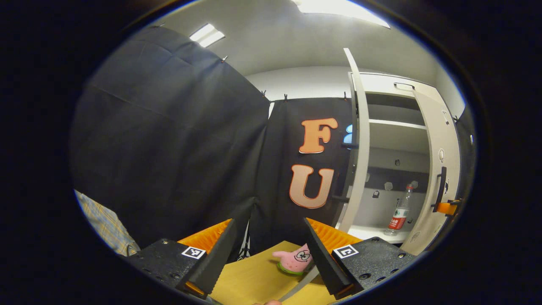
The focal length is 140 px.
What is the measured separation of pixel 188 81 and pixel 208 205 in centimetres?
80.2

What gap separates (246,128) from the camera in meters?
0.945

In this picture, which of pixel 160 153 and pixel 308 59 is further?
pixel 308 59

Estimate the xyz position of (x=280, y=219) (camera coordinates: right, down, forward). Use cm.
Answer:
(7.8, 56.3, 92.6)

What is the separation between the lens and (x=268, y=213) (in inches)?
37.80

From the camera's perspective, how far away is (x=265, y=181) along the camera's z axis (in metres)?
0.999

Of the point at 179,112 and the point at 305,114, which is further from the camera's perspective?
the point at 305,114

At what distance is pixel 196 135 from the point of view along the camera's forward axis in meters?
0.623

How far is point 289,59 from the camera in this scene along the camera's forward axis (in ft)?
5.201

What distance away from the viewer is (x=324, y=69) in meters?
1.432

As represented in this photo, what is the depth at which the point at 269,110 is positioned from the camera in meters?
1.264

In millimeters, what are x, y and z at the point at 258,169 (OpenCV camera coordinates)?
(-89, 129, 1017)

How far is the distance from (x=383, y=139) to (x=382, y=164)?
0.151 meters

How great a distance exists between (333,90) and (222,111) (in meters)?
1.333

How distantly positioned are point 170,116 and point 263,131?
0.744 meters

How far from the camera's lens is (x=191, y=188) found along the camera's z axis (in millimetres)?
593

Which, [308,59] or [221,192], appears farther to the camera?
[308,59]

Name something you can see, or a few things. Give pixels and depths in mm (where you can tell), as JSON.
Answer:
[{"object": "pink starfish plush toy", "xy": [294, 259]}, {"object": "bottle", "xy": [399, 210]}, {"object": "black booth cloth", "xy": [169, 148], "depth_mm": 505}, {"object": "cabinet", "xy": [396, 127]}, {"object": "yellow tabletop", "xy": [250, 279]}, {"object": "bottom shelf", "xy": [372, 232]}]
